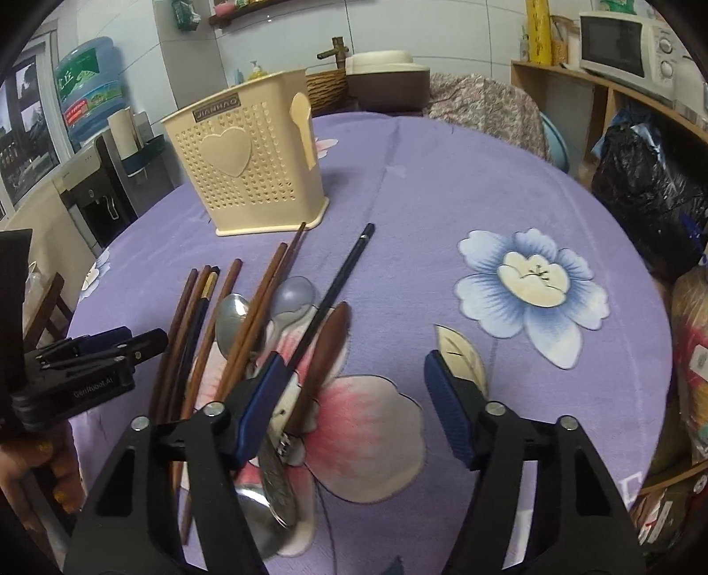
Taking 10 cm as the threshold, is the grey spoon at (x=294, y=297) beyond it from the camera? Yes.
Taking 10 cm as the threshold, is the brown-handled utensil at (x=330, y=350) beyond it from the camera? Yes.
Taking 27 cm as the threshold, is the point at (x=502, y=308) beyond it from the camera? No.
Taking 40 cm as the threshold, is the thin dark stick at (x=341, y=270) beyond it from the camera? No.
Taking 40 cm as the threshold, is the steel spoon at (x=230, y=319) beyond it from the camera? No.
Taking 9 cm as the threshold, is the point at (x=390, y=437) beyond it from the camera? Yes.
